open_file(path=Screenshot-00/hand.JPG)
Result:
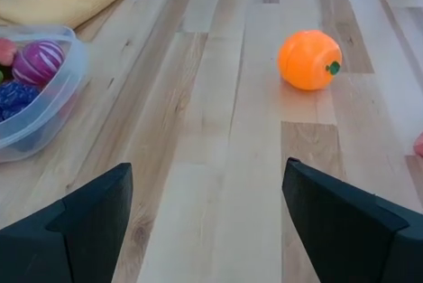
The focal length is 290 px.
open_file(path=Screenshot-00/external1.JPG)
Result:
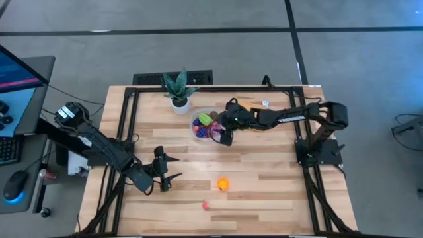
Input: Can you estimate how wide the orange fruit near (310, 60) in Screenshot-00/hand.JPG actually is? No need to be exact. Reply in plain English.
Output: Looks like 6 cm.
